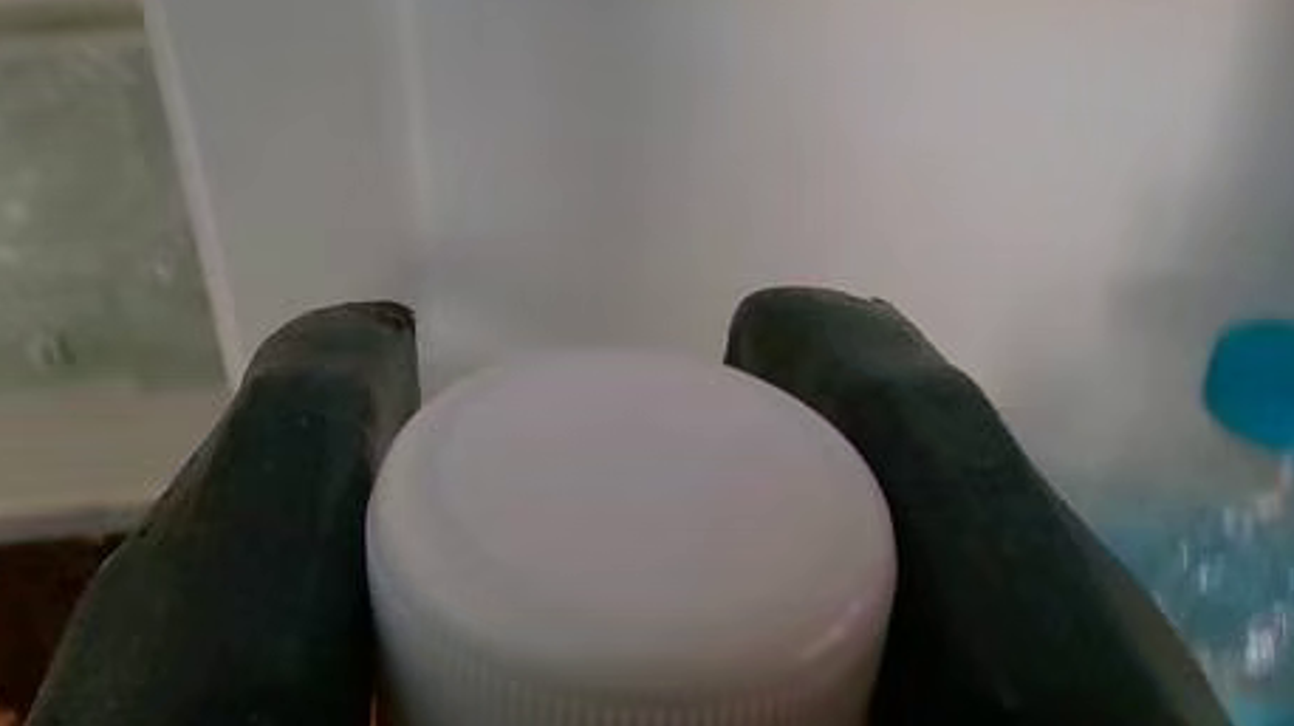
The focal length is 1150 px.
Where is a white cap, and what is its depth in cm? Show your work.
Position in the image: (634, 555)
Edges: (372, 584), (871, 684)
Apparent span = √((871 − 372)² + (684 − 584)²) = 509 px
True span ≈ 2.7 cm
Depth = focal length × true span ÷ apparent span = 1150 × 2.7 ÷ 509 = 6.1 cm
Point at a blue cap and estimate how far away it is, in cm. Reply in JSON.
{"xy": [1292, 385], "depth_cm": 21.0}
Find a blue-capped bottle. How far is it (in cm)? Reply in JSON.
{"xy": [1250, 572], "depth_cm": 21.5}
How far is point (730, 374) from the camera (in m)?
0.07
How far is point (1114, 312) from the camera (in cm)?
25.1
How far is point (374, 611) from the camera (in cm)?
6.3
